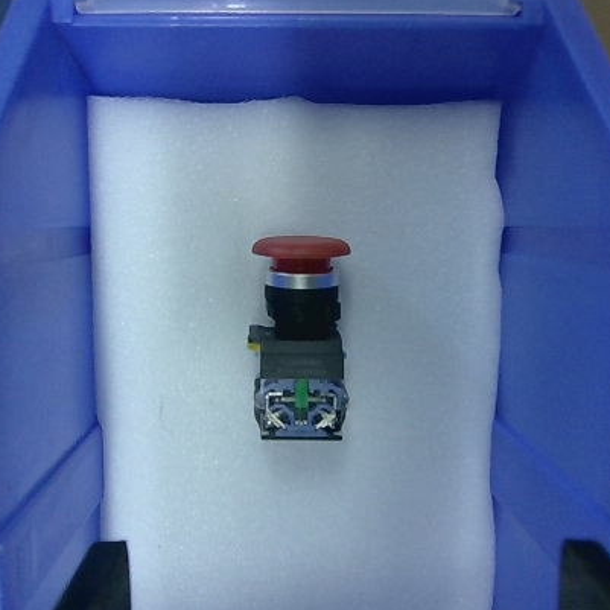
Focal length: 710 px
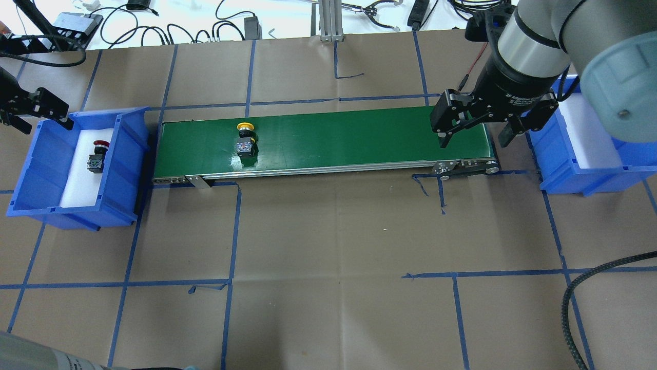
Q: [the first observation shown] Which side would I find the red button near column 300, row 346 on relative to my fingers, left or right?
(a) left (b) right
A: (a)
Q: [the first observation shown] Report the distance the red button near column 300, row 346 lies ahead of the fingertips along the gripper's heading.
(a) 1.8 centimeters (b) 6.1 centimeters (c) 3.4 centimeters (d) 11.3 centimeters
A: (d)
